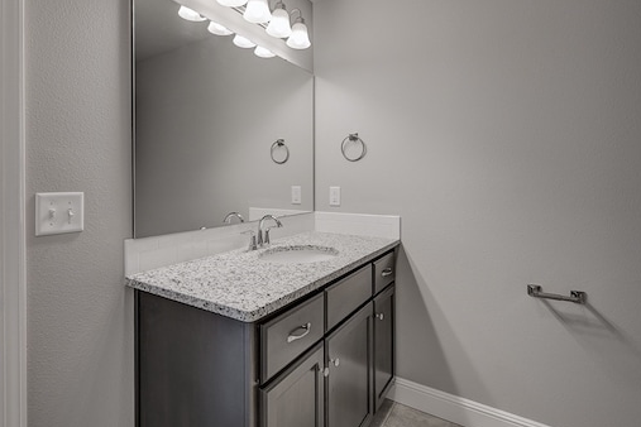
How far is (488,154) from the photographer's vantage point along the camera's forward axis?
1734mm

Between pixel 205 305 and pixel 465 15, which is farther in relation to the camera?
pixel 465 15

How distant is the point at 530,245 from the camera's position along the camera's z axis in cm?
168

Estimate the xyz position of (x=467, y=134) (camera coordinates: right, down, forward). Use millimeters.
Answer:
(751, -413, 1772)

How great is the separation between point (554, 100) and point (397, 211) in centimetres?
90

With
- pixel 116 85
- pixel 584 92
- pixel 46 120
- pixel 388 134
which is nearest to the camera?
pixel 46 120

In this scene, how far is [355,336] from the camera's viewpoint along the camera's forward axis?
152 centimetres

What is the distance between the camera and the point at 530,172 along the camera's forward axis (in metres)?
1.66

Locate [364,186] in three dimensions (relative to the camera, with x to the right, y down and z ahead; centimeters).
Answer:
(26, -17, 208)

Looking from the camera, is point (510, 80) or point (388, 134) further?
point (388, 134)

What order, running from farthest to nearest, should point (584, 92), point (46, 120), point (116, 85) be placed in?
point (584, 92) → point (116, 85) → point (46, 120)

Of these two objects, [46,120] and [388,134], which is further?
[388,134]

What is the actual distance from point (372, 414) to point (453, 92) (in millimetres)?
1661

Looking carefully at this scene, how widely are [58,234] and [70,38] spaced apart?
605 millimetres

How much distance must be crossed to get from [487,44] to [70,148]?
73.6 inches

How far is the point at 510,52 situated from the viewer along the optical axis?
1654 mm

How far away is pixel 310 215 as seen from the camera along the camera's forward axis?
7.26 feet

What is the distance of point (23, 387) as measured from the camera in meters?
0.92

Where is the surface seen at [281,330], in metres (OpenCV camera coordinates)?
(-0.12, 0.35, 1.03)

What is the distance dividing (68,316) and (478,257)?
1769mm

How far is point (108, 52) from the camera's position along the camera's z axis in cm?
107

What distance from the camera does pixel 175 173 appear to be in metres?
1.34

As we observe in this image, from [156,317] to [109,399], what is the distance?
0.32 meters
